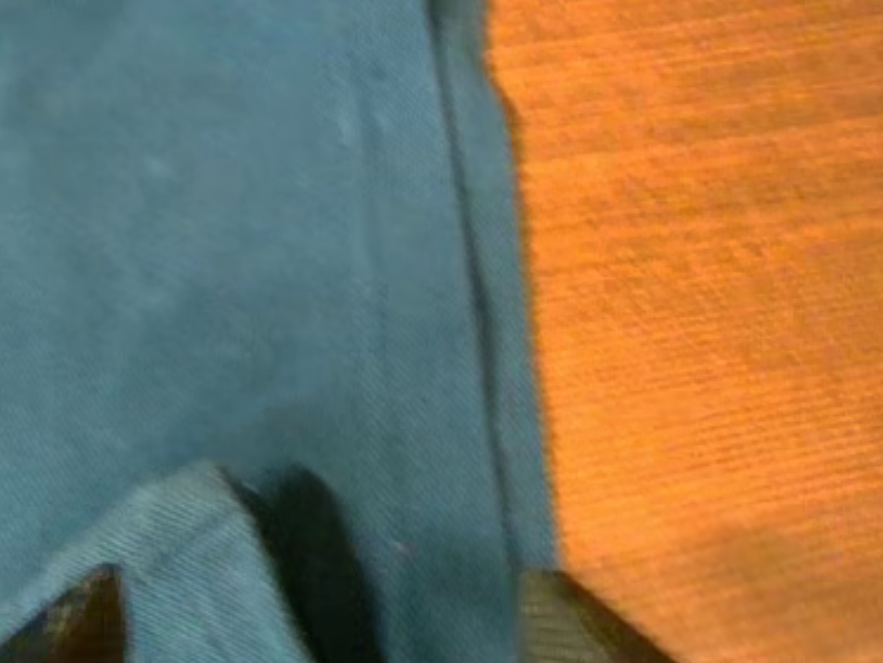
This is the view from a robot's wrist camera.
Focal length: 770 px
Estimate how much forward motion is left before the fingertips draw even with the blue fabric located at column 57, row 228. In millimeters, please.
87 mm.

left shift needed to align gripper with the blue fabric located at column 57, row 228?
Yes.

